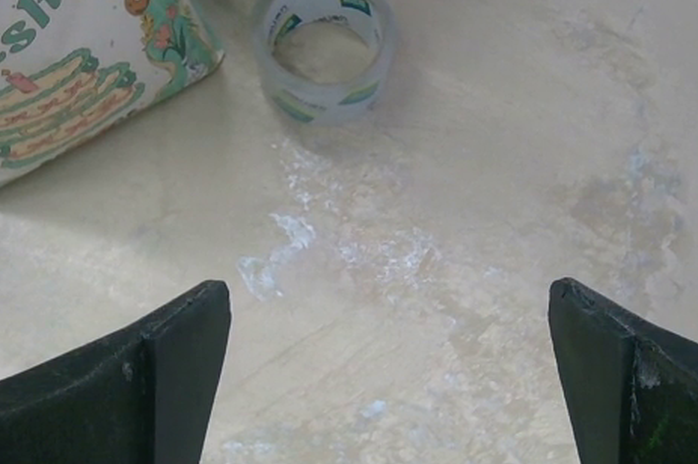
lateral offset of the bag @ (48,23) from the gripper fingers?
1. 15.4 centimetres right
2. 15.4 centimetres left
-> 2
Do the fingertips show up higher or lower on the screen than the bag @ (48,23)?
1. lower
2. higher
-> 1
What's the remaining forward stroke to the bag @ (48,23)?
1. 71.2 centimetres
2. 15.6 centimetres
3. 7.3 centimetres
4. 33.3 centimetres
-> 2
